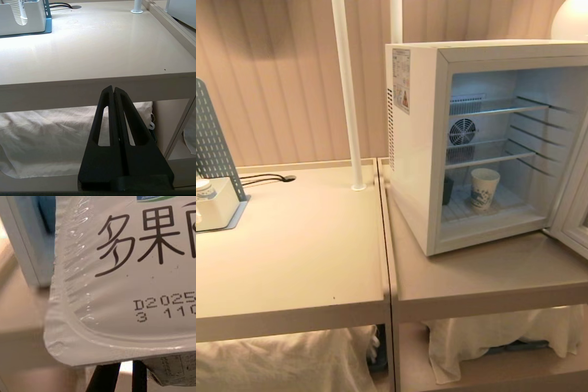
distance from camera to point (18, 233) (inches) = 23
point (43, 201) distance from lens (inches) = 28
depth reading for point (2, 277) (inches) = 28
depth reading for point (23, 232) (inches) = 23
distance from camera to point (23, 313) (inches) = 23
